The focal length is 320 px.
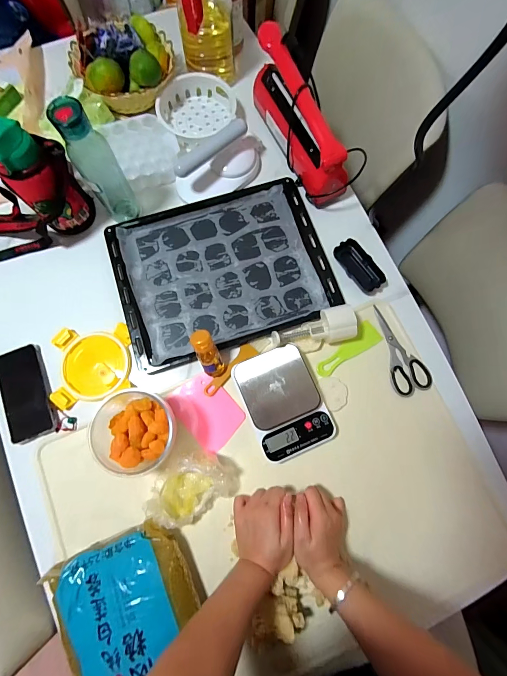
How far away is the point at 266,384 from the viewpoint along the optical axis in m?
0.543

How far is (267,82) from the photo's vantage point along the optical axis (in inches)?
25.16

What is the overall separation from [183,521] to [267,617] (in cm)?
17.9

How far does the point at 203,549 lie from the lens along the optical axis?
517 mm

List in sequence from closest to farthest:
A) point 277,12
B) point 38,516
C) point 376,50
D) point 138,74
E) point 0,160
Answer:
point 0,160 < point 38,516 < point 138,74 < point 376,50 < point 277,12

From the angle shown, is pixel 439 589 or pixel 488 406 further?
pixel 488 406

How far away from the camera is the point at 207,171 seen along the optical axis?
65.5 centimetres

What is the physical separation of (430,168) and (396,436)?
26.14 inches

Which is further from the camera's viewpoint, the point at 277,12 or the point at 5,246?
the point at 277,12

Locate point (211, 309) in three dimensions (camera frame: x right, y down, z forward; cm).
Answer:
(-8.1, -5.4, 60.9)

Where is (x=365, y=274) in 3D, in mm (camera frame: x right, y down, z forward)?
(219, -123, 624)

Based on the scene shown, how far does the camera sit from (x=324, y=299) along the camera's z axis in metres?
0.601

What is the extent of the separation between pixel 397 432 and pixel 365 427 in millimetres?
59

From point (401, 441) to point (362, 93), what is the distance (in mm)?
775

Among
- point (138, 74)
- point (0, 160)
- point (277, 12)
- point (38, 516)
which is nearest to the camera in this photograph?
point (0, 160)

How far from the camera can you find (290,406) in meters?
0.542

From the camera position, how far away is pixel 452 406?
0.575 metres

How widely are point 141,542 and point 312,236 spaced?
1.976ft

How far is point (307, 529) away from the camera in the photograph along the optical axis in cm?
45.8

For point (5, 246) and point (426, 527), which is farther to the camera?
point (5, 246)

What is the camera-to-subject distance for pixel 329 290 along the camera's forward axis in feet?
1.974

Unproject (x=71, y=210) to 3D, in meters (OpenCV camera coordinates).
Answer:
(-0.334, -0.234, 0.587)

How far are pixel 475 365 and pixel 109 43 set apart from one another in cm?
105.3
